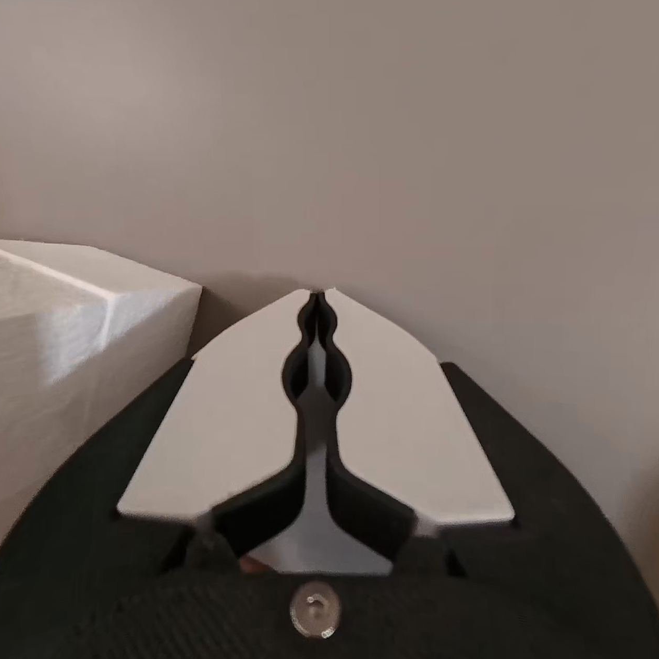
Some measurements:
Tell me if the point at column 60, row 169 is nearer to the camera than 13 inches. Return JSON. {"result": true}
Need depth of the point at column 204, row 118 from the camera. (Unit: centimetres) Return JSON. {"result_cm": 14.5}
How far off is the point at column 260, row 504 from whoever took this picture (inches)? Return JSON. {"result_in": 2.7}
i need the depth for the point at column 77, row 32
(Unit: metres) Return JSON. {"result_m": 0.149}
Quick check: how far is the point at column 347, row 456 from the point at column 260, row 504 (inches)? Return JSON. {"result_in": 0.7}
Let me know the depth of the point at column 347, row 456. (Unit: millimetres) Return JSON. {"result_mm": 75}
